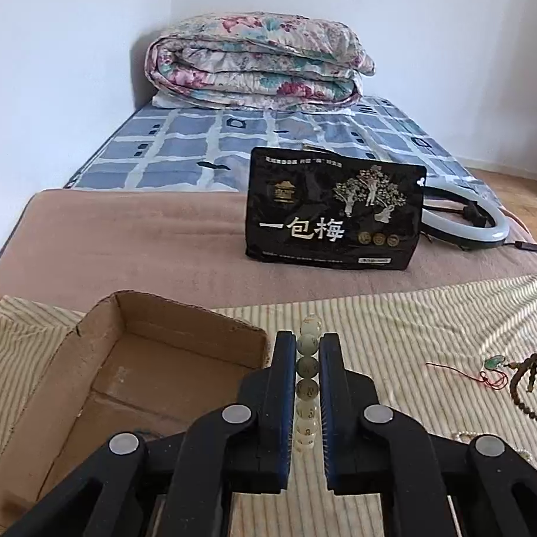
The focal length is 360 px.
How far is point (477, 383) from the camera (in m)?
0.36
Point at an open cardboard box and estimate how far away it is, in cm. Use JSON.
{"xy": [39, 410], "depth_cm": 21.4}
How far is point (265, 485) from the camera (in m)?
0.07
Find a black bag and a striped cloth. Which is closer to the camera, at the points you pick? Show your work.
Black bag: pixel (334, 210), depth ≈ 47.5 cm
Striped cloth: pixel (421, 328), depth ≈ 42.1 cm
Depths: 42.1 < 47.5
Closer to the camera: striped cloth
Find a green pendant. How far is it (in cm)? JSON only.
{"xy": [494, 364], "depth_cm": 38.1}
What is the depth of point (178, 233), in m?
0.52
